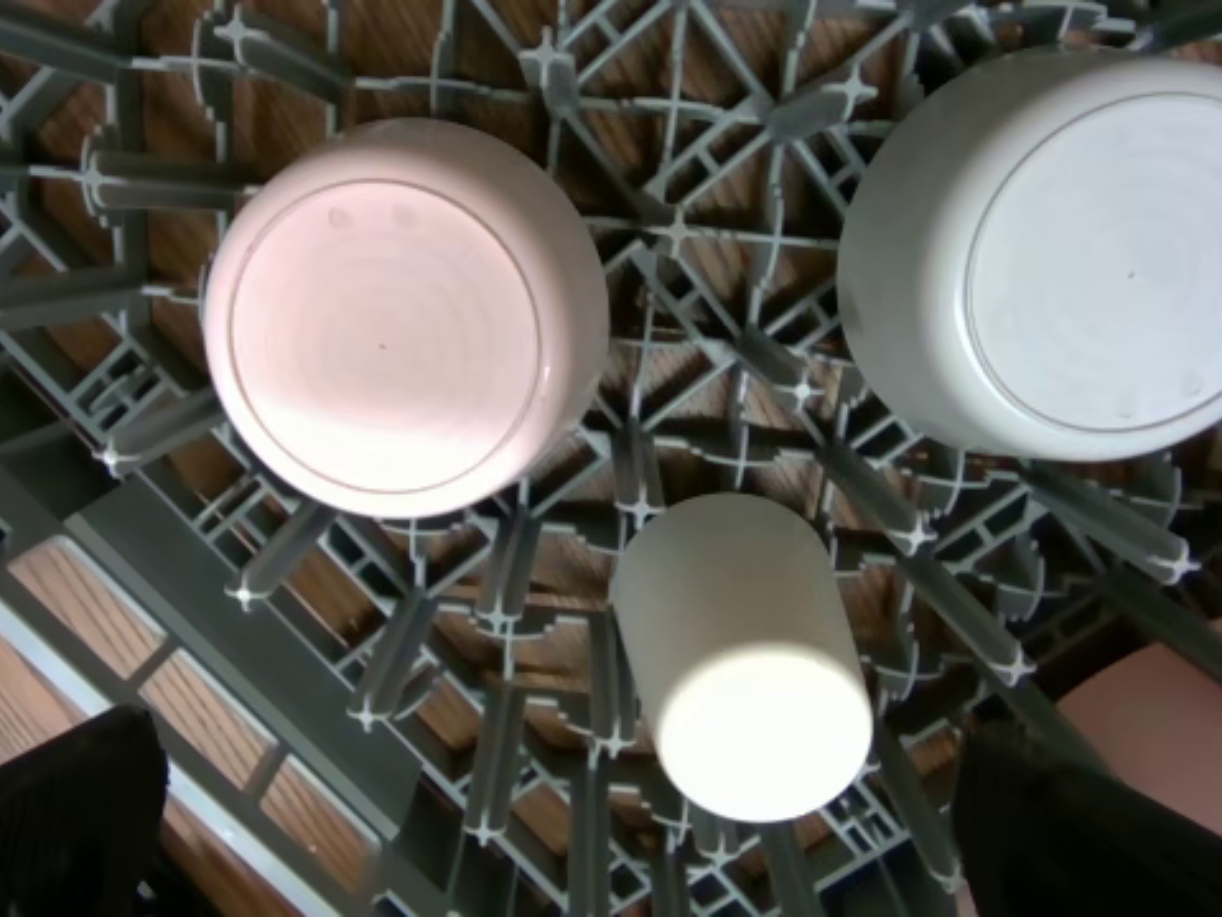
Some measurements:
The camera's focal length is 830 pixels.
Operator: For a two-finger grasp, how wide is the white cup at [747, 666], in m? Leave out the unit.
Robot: 0.06
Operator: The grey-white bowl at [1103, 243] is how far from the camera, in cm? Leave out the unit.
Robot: 20
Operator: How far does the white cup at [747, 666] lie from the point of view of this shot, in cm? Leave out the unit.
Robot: 21
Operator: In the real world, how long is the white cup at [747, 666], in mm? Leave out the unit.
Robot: 101
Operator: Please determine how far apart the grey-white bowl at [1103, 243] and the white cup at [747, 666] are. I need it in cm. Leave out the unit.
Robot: 13
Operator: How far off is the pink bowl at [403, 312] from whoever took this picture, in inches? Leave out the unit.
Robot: 8
